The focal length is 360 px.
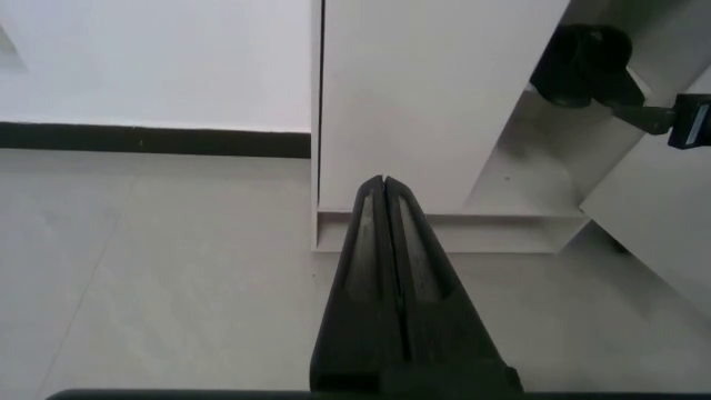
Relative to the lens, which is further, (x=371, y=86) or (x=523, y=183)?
(x=523, y=183)

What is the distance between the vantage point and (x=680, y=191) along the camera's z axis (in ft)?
1.34

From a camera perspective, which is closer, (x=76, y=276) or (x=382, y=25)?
(x=382, y=25)

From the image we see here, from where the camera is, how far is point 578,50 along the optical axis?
0.42 metres

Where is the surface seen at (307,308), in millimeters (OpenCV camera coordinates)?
(-68, 152, 523)

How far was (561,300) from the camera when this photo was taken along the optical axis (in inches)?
22.81

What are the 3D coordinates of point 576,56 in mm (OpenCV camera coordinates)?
(262, -174, 424)

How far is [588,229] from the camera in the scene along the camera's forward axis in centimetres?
66.3

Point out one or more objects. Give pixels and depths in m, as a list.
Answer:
- slippers [583, 67]: 0.418 m

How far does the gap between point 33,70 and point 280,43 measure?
37.2 centimetres

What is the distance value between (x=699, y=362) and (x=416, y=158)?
0.55 m

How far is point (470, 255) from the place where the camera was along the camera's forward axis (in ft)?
2.01

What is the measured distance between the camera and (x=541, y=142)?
1.986 feet

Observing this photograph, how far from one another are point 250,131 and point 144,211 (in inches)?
8.50

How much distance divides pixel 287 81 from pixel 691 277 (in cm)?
60.1

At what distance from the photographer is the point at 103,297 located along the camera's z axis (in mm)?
501

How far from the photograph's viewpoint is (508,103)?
376mm

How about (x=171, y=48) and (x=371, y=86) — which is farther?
(x=171, y=48)
